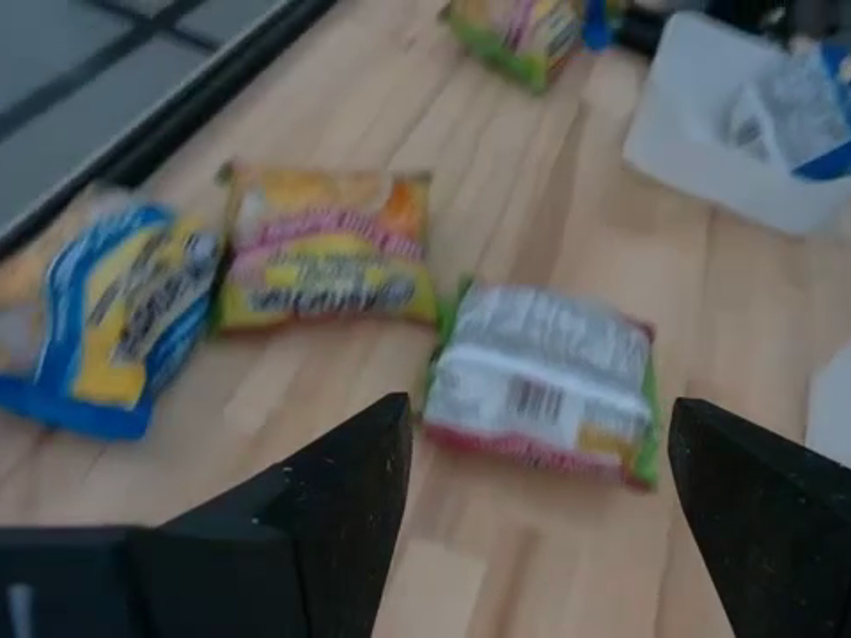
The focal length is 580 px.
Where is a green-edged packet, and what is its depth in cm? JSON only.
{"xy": [541, 378], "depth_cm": 30.5}
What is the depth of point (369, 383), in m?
0.33
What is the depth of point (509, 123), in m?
0.49
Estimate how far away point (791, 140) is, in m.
0.46
